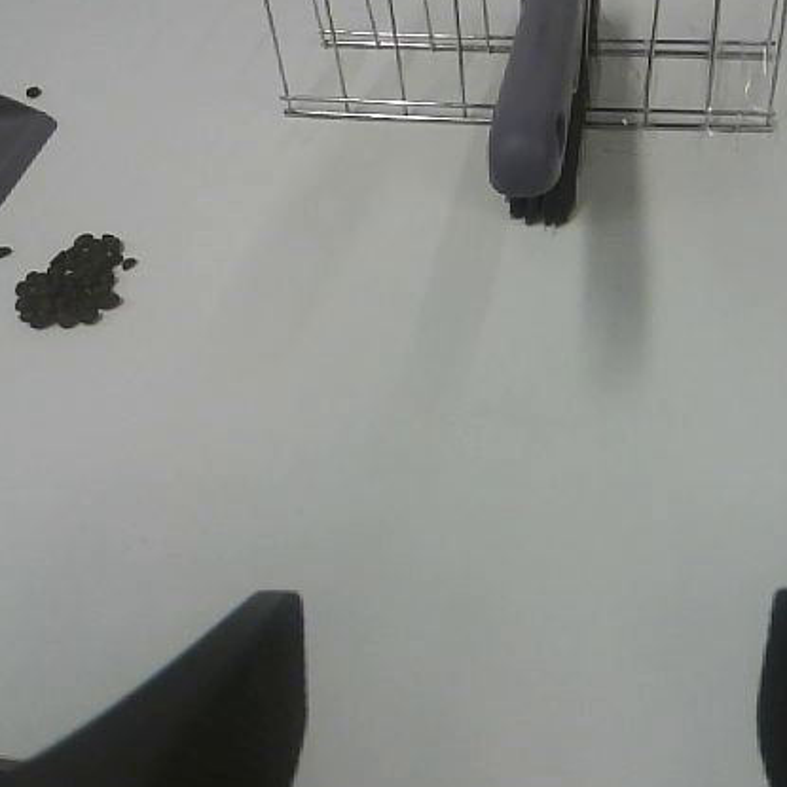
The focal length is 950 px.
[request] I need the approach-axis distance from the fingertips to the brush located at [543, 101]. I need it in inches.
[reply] Close to 10.6 inches.
